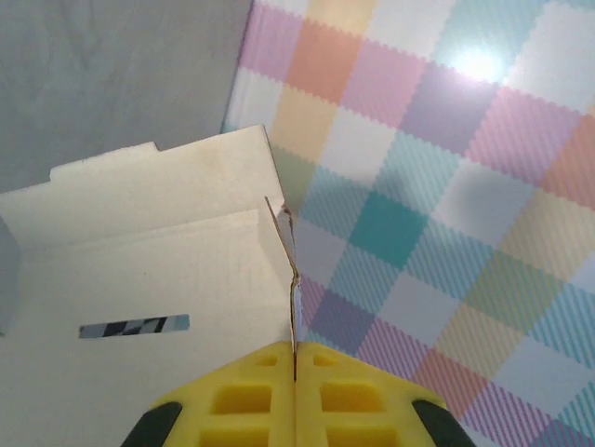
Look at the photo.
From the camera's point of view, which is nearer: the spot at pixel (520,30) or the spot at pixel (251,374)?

the spot at pixel (251,374)

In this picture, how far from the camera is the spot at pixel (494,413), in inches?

20.6 in

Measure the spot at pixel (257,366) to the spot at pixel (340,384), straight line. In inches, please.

0.7 in

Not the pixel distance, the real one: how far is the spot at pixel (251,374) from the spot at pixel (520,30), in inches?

18.7 in

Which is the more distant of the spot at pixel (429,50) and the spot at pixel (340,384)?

the spot at pixel (429,50)

